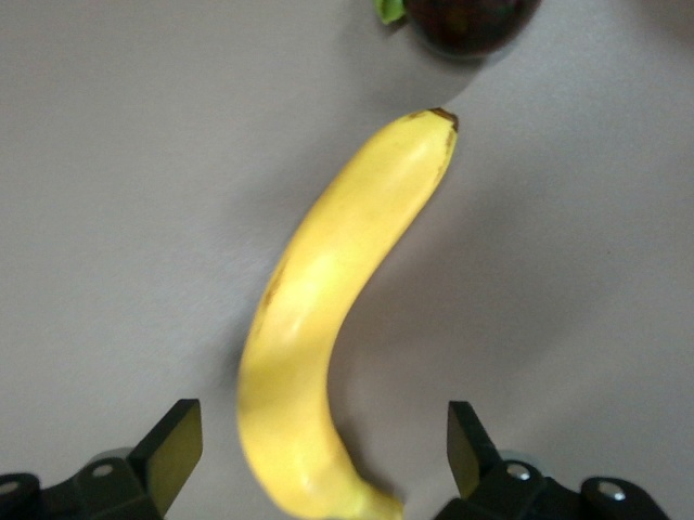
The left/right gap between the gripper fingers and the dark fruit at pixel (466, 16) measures 5.2 cm to the right.
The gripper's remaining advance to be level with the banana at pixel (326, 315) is 0.6 cm.
